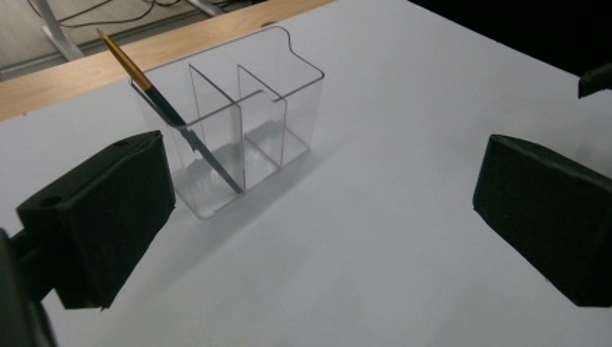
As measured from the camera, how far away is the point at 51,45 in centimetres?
145.3

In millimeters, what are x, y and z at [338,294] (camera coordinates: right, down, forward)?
(23, 87, 226)

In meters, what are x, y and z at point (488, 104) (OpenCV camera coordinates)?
(0.233, -0.088, 0.398)

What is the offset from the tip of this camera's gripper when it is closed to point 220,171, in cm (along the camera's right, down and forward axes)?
(-6.5, 0.3, 11.3)

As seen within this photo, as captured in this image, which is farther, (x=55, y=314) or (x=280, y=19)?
(x=280, y=19)

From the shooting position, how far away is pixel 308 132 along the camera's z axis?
284 millimetres

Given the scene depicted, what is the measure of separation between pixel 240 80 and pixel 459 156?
236 mm

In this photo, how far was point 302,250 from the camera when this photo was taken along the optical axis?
0.799ft

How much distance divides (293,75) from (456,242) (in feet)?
0.650

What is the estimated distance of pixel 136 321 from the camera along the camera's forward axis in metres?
0.199

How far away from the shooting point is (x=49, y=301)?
20.1 centimetres

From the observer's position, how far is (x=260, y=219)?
25.7 cm

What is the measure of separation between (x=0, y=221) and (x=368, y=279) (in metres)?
0.276

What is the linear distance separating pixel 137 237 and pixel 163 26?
1.952 m

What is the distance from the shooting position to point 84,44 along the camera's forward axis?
1.505 meters

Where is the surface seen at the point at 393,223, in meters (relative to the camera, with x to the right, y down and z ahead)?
(0.075, 0.043, 0.269)

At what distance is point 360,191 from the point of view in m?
0.287

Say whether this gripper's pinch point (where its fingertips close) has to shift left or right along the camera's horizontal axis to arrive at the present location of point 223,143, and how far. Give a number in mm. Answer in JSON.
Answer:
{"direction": "left", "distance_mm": 59}

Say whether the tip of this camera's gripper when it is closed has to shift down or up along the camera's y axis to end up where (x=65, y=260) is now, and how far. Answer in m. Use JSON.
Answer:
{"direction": "down", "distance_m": 0.021}

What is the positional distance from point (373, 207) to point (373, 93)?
16.9 cm

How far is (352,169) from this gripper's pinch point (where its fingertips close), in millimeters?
199

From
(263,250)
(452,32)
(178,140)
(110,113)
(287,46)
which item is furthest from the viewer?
(452,32)

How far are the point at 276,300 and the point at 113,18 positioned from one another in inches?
79.23

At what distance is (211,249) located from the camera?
23.6 centimetres

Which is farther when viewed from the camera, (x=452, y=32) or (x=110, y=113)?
(x=452, y=32)

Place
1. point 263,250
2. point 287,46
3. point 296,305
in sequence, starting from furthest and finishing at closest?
point 287,46, point 263,250, point 296,305
